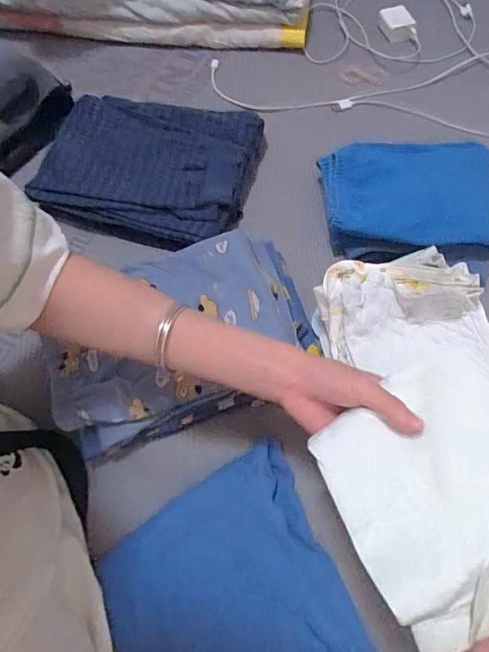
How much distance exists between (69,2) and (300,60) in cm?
37.1

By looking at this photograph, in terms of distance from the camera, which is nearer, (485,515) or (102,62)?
(485,515)

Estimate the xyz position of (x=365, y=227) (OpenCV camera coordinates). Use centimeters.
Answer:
(15.2, -12.4, 53.4)

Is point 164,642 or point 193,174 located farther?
point 193,174

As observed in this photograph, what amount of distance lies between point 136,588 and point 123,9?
79.1cm

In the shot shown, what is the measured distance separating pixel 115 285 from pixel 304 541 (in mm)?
306

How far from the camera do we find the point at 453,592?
0.931 ft

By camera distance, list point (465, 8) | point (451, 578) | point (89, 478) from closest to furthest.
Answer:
point (451, 578) < point (89, 478) < point (465, 8)

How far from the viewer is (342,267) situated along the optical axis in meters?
0.496

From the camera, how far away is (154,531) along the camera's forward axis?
49.2cm

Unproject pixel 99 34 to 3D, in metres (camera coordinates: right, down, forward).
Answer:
(-0.234, -0.487, 0.749)

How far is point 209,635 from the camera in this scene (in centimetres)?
46.0

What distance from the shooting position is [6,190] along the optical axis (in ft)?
1.070

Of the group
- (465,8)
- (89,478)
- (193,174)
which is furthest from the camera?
(465,8)

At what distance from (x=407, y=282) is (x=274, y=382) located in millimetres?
216

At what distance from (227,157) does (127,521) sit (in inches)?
17.21

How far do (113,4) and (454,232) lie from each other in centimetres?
64.4

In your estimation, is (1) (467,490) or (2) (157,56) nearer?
(1) (467,490)

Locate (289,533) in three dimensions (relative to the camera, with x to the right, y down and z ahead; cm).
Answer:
(5.0, 19.7, 47.4)

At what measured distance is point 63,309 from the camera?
380mm

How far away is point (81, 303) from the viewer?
1.248ft

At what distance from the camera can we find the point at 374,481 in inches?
13.17

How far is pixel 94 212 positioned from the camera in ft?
2.001
